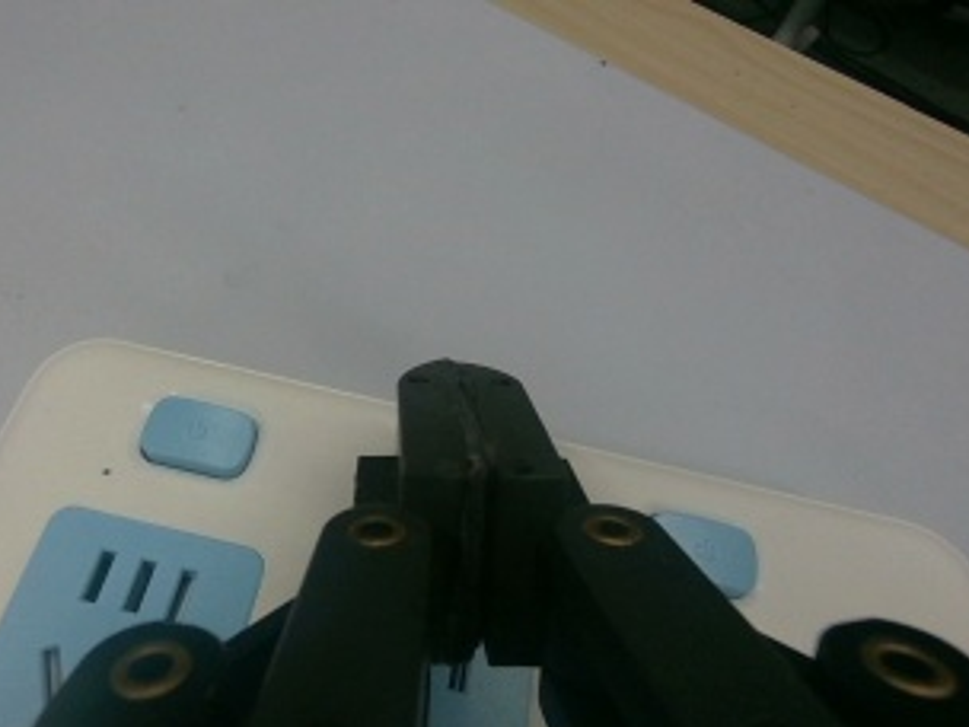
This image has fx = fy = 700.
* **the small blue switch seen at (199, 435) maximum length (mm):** 18
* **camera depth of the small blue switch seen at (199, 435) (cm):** 11
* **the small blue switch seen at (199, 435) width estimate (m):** 0.01
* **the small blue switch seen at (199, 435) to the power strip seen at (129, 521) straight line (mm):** 17
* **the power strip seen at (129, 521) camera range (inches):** 4
